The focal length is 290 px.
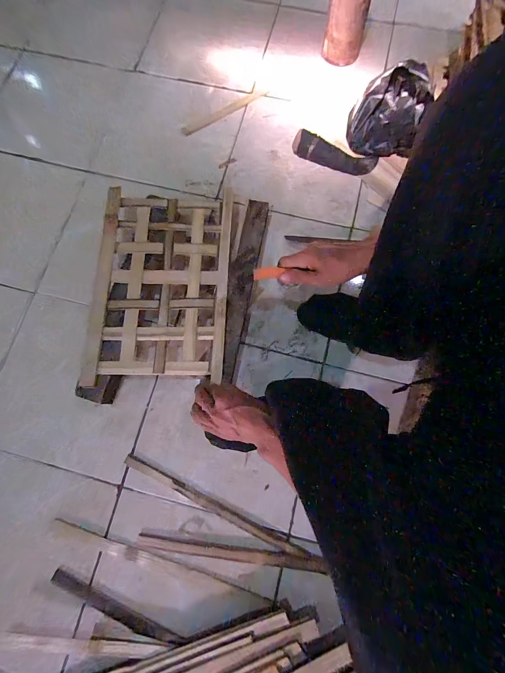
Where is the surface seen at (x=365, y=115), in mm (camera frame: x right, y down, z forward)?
(241, -474, 617)

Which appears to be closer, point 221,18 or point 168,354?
point 168,354

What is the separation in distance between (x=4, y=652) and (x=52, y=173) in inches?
34.06

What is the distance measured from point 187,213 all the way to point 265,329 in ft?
0.895

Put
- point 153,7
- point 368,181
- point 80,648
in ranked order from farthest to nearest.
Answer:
point 153,7, point 368,181, point 80,648

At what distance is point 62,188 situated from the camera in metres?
0.642

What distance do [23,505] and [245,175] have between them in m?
0.758

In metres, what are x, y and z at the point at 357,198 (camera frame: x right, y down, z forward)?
(0.228, -0.300, 0.625)

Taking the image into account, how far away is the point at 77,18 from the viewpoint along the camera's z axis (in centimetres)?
78.6

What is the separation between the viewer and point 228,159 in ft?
2.148

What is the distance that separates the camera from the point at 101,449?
51.1 cm

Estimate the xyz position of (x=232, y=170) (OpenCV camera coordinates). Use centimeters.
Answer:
(-4.5, -37.2, 64.4)

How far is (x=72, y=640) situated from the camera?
446 mm

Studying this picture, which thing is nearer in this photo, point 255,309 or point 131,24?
point 255,309

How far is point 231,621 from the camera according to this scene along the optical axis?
0.446 metres

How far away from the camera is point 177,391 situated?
0.526 meters

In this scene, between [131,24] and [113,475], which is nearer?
[113,475]

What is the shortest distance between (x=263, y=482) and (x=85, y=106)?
1008 mm

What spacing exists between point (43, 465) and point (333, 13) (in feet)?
3.520

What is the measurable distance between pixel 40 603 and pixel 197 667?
262 millimetres

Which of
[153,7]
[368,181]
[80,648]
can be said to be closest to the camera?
[80,648]

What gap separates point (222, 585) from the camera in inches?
18.27

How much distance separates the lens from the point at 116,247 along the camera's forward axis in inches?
21.39
